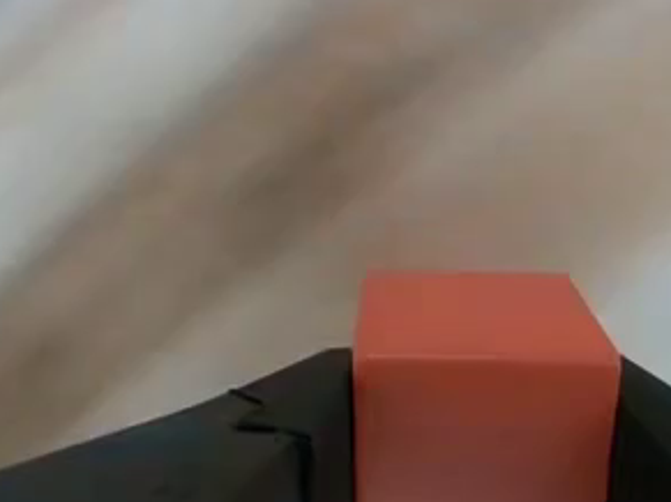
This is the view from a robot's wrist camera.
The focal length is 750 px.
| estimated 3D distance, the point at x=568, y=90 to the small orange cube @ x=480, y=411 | 6.6 cm. |
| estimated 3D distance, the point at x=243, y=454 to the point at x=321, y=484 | 1.4 cm. |
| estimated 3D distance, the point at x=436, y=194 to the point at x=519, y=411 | 5.5 cm. |
